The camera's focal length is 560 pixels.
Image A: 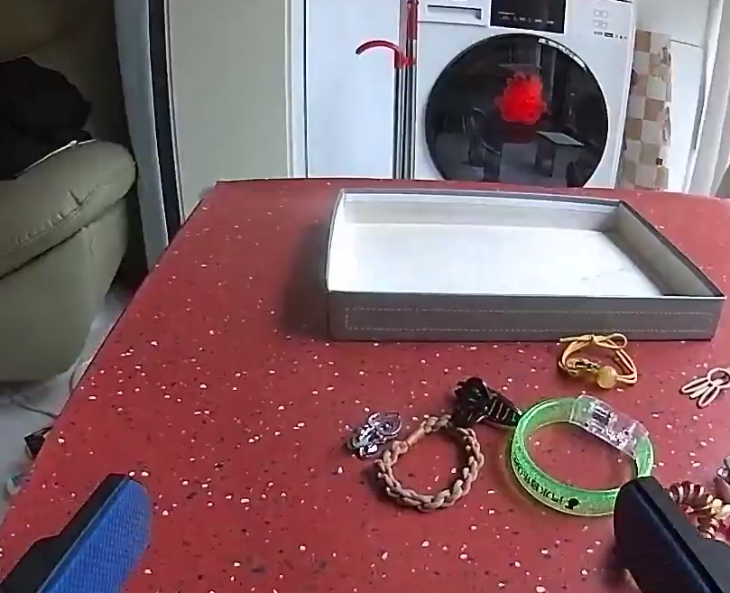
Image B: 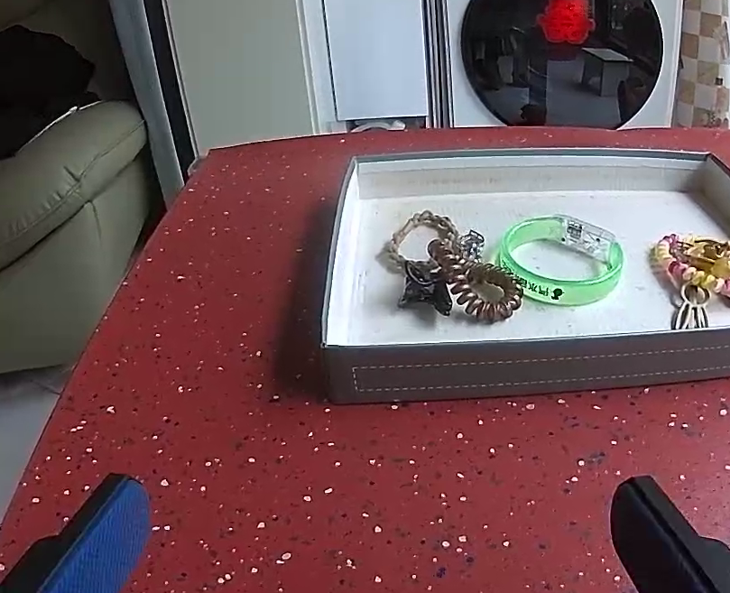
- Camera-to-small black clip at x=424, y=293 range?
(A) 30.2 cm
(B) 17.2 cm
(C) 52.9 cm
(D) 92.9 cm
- A
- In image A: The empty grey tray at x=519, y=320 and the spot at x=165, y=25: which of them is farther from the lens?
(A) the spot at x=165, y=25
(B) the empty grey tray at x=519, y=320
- A
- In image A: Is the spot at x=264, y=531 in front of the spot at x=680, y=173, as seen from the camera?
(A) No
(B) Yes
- B
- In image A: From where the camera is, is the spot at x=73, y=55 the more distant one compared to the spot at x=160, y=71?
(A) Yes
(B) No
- A
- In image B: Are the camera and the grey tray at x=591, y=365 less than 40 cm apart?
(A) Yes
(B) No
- A
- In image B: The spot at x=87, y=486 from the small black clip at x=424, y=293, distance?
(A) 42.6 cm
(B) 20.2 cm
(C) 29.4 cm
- B
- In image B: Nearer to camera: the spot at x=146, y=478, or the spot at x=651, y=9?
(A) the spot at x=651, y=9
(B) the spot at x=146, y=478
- B
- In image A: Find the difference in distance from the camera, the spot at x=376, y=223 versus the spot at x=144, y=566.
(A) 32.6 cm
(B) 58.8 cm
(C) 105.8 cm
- A
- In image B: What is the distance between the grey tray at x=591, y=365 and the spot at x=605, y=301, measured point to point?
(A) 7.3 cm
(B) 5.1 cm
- A
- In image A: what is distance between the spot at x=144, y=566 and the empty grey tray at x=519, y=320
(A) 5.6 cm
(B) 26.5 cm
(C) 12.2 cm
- B
